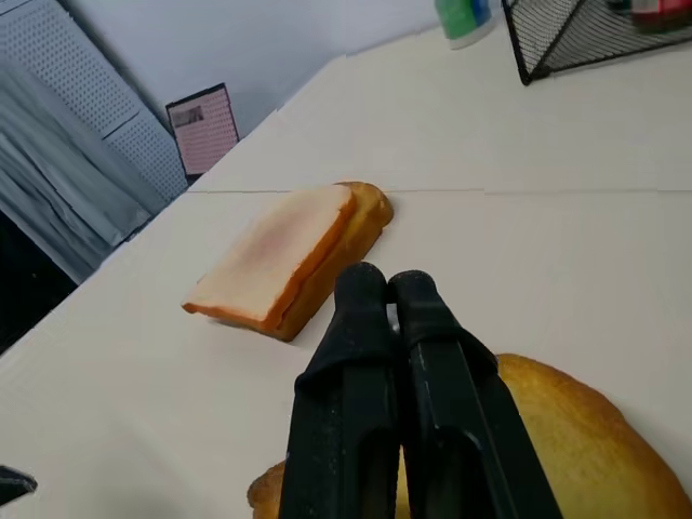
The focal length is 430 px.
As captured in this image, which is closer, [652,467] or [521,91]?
[652,467]

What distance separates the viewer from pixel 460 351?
6.7 centimetres

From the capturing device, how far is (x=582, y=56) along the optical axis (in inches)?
13.35

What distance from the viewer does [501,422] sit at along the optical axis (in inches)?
2.38

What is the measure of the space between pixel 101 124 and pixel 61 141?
11.8 centimetres

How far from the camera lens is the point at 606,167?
0.25 meters

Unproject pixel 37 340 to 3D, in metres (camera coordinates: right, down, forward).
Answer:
(-0.362, 0.097, 0.502)

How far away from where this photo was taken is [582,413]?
14.4 centimetres

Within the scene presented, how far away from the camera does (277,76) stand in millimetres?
871

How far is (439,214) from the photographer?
29.0cm

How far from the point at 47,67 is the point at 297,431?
1.42 meters

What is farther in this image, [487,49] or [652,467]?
[487,49]

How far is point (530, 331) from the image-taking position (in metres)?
0.19

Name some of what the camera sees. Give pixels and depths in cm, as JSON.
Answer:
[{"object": "bread", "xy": [584, 433], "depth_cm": 14.0}]

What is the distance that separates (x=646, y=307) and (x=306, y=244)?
187 millimetres

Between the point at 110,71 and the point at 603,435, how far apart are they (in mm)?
1448

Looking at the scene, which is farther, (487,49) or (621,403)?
(487,49)

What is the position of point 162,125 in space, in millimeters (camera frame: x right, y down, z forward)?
(-555, -417, 1323)
